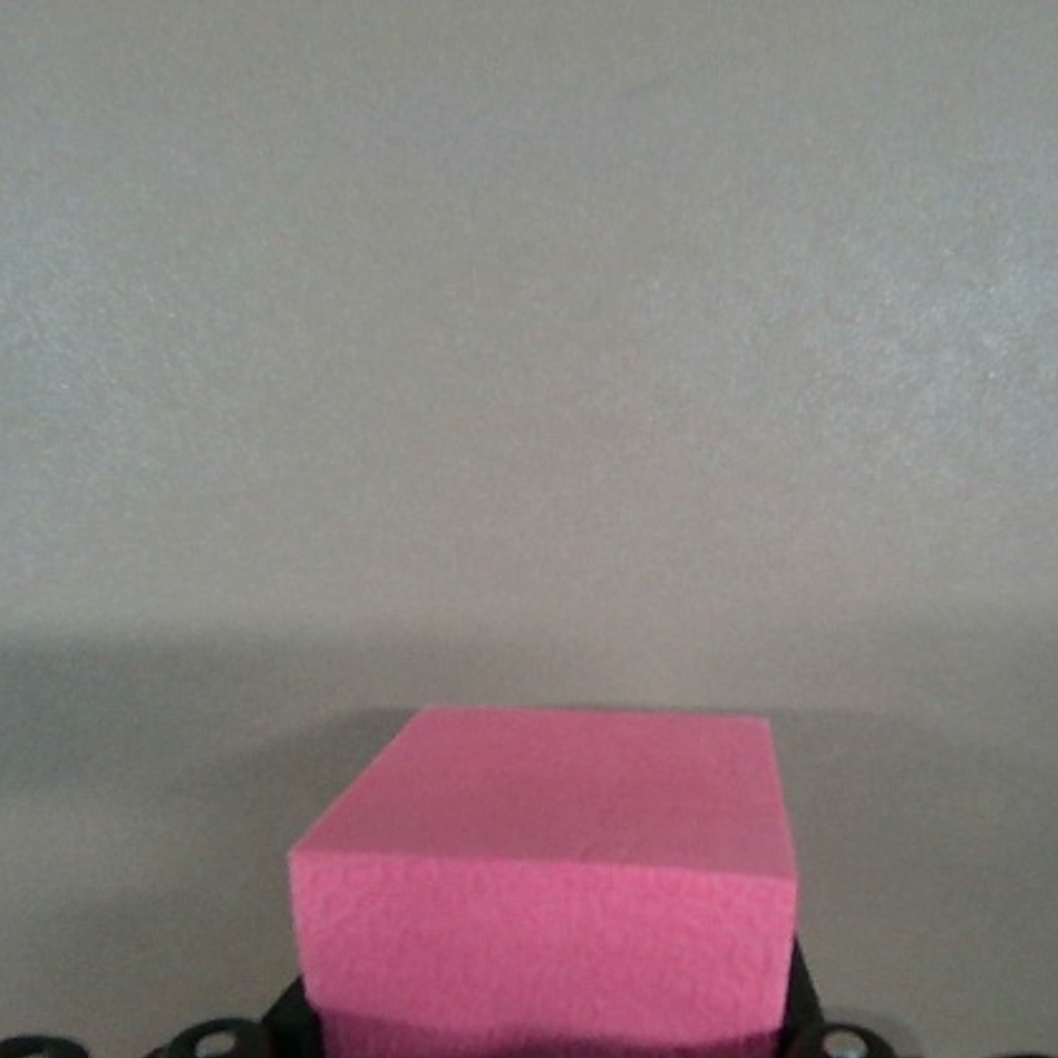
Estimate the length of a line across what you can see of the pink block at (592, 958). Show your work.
Physical span: about 5.8 cm
Opposite edges: (301, 958), (787, 958)
Apparent span = 787 - 301 = 486 px
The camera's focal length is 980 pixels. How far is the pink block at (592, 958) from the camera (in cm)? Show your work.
Depth = focal length * physical span / apparent span = 980 * 5.8 / 486 = 11.7 cm
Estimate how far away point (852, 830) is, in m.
0.208
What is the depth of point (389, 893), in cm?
11.4
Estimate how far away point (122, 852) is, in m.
0.200
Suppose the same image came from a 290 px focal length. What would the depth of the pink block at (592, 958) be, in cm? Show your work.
Depth = focal length * physical span / apparent span = 290 * 5.8 / 486 = 3.5 cm
